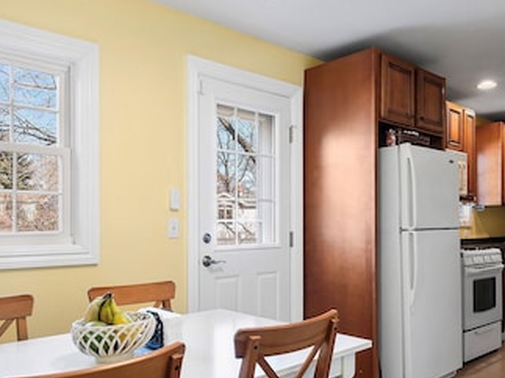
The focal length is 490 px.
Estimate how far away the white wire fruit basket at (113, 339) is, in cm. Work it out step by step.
Edges: (70, 338), (156, 324)
Physical size ~ 25.0 cm
Size in the image = sqrt((156 - 70)**2 + (338 - 324)**2) = 87 px
Depth = focal length * physical size / size in the image = 490 * 25.0 / 87 = 140.8 cm
